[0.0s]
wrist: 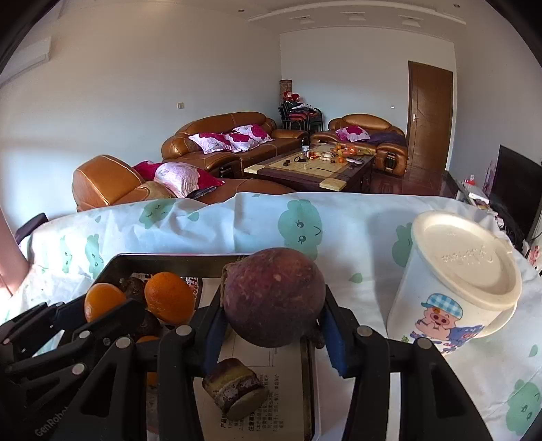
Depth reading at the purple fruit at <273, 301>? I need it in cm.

7.8

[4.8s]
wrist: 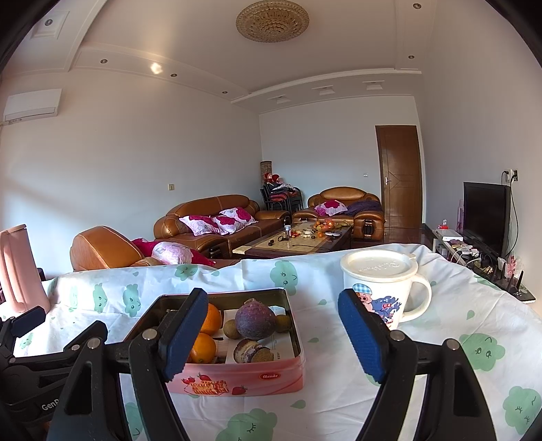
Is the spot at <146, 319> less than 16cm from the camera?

No

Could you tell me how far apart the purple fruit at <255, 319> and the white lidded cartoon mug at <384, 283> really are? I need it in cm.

14.8

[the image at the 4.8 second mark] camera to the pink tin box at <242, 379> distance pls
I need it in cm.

14.9

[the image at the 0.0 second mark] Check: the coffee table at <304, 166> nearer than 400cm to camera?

Yes

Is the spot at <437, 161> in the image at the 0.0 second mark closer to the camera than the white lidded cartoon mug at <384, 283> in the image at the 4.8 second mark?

No

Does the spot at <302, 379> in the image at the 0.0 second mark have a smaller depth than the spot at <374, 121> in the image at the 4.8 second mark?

Yes

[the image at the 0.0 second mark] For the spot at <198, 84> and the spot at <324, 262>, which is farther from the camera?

spot at <198, 84>

